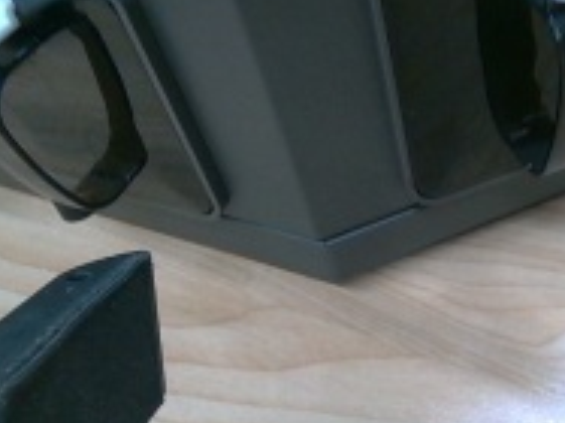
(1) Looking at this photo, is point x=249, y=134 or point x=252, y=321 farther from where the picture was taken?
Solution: Looks like point x=252, y=321.
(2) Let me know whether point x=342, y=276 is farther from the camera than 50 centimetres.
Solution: no
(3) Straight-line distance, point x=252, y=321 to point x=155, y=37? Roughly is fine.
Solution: ~9 centimetres
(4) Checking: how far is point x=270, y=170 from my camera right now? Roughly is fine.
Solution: Approximately 17 centimetres.
